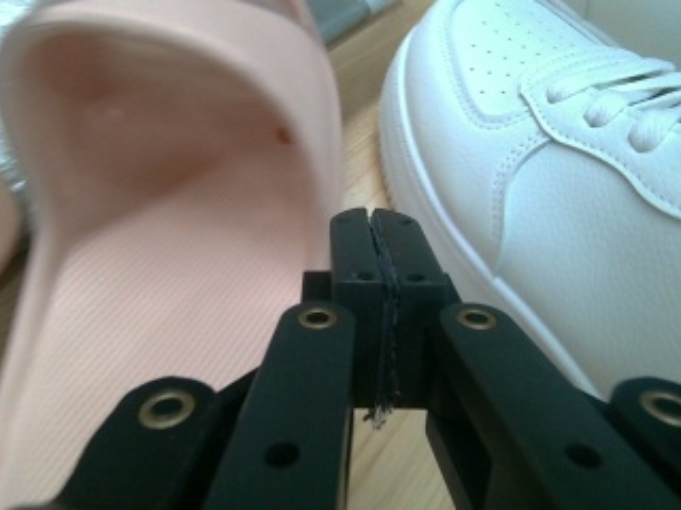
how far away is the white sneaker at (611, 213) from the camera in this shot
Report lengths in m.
0.125 metres
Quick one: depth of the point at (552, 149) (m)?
0.139 metres
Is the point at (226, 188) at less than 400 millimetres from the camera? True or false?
True
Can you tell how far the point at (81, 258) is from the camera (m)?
0.170 metres
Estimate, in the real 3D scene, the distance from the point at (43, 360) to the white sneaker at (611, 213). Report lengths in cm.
18.0 centimetres
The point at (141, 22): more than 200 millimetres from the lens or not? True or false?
False
